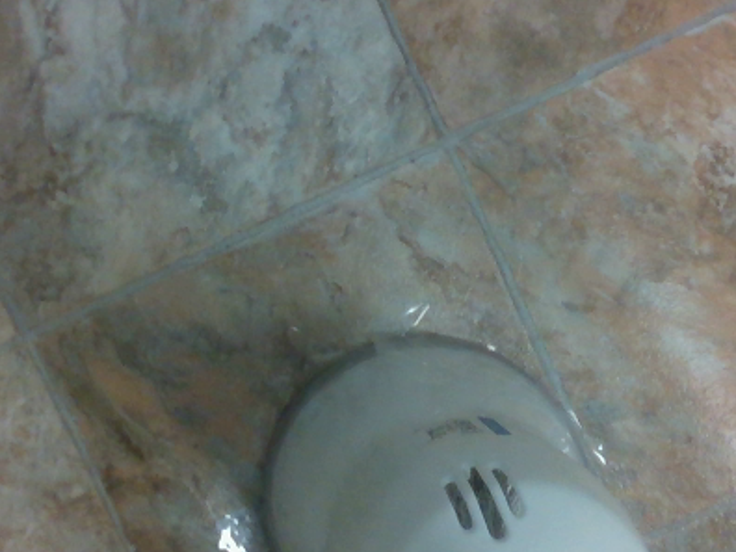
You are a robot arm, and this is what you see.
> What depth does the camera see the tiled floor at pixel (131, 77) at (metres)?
0.471 m from the camera.
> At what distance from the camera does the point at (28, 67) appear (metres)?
About 0.466 m from the camera.
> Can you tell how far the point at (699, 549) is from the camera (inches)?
20.0 in.
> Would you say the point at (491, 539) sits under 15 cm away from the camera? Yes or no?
No.
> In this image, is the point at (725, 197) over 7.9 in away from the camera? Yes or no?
Yes.
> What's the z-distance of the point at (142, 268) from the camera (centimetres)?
Around 47.7 cm.
